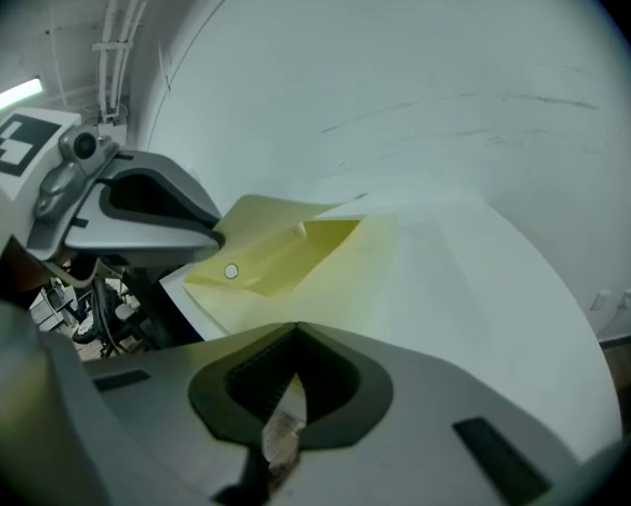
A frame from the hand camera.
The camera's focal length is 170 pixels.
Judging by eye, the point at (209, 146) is 85.6cm from the camera.
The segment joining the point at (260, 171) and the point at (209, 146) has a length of 51.5cm.
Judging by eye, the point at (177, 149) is 107.8cm from the camera.
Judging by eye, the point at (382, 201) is 56.2cm from the camera.
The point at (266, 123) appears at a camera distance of 61.3cm.
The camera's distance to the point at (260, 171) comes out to 76.3cm.
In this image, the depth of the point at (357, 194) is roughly 59.5cm.
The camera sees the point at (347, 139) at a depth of 51.1cm.
